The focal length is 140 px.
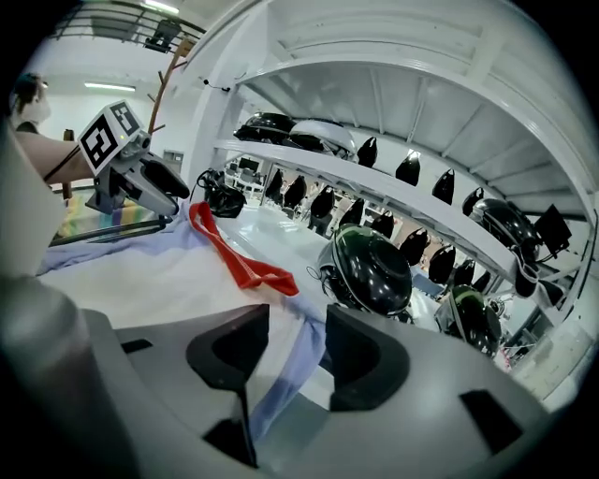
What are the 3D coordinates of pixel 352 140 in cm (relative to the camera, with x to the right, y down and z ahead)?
(25.7, -46.1, 58.5)

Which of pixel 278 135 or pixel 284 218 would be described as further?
pixel 284 218

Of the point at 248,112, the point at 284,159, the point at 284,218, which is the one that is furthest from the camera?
the point at 248,112

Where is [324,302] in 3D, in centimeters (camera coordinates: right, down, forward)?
(8.4, 22.5, 44.7)

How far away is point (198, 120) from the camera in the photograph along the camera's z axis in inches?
24.37

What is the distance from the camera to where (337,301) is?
44.8 centimetres

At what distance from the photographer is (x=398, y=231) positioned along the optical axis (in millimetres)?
4245

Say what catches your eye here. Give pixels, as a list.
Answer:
- blue cloth (295,360)

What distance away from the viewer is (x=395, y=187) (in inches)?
12.08

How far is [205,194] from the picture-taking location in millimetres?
830

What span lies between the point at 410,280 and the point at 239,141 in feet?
3.047

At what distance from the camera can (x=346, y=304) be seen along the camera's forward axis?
0.425m

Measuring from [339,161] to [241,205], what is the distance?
64.3 centimetres

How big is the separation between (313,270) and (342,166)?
1.399ft

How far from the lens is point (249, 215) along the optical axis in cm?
97.6

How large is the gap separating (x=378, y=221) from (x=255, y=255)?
0.793 metres

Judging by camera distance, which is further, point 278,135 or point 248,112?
point 248,112

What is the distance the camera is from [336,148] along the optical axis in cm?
53.8
